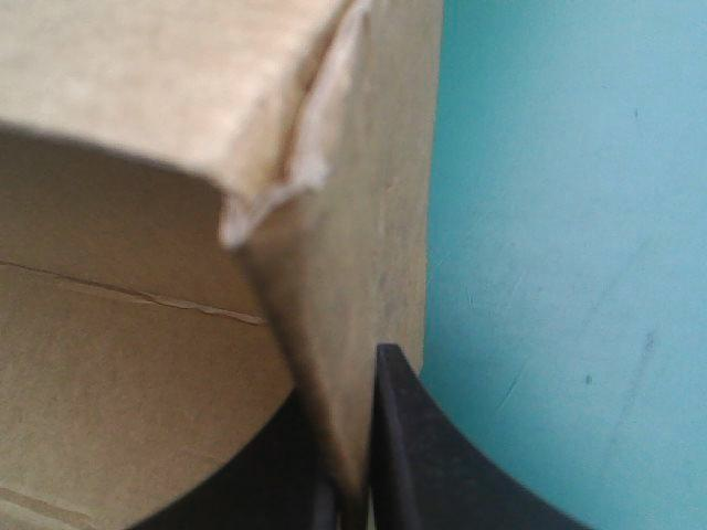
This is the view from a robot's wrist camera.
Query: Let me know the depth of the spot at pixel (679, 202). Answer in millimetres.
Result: approx. 309 millimetres
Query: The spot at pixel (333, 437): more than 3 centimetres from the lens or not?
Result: yes
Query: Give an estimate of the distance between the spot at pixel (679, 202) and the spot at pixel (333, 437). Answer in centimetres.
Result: approx. 30.1 centimetres
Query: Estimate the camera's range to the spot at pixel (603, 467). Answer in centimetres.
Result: approx. 27.2 centimetres
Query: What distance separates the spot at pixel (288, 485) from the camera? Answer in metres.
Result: approx. 0.068 metres
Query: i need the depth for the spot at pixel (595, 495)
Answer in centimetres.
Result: approx. 26.8 centimetres
